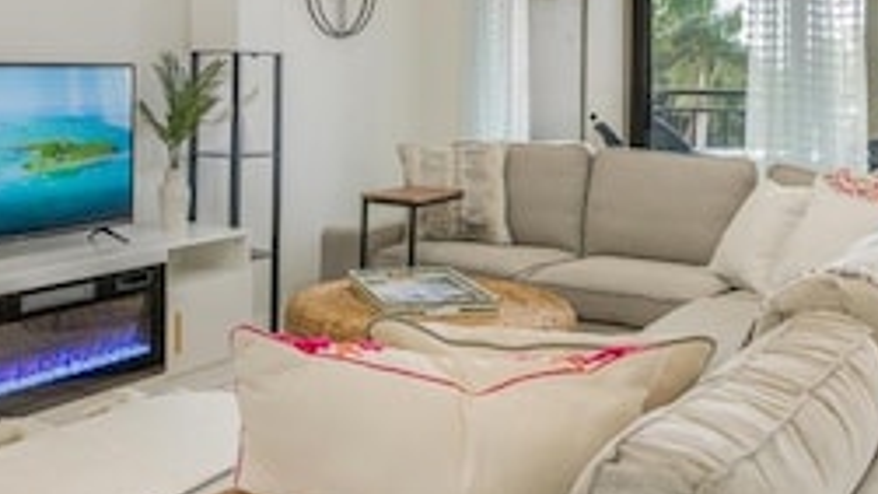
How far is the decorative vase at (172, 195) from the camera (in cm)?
445.9
